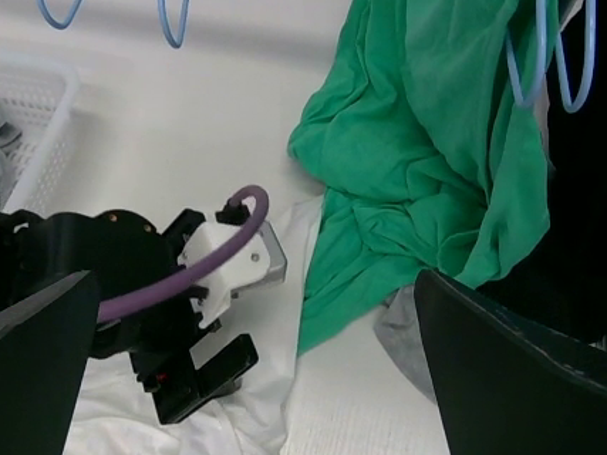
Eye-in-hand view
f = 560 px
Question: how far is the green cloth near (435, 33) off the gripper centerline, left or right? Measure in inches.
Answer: 4.4 inches right

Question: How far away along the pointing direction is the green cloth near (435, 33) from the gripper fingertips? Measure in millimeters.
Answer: 225 millimeters

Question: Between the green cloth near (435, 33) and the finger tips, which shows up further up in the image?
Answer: the green cloth near (435, 33)

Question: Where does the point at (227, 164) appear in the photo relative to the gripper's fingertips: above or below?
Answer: above

